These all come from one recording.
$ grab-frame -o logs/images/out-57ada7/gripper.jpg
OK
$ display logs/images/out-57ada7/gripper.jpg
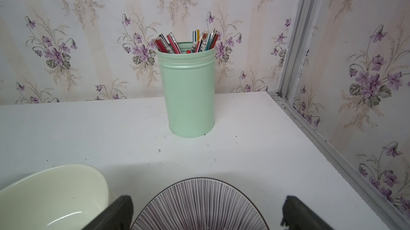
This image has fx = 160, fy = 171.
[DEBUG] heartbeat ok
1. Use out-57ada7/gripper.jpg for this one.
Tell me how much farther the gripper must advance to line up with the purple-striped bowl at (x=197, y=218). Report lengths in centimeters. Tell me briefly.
Close to 4.0 cm.
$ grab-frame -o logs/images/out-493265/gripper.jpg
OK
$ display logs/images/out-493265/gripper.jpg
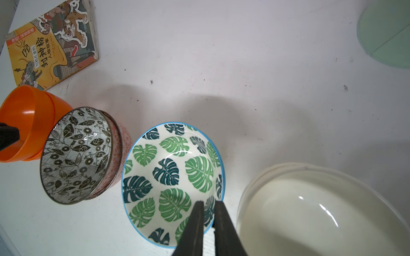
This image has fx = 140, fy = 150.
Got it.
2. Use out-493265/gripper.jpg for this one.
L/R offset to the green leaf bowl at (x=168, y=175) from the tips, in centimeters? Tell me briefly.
Probably 5.5 cm to the left.
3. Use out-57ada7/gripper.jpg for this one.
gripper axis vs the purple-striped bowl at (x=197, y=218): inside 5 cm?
no
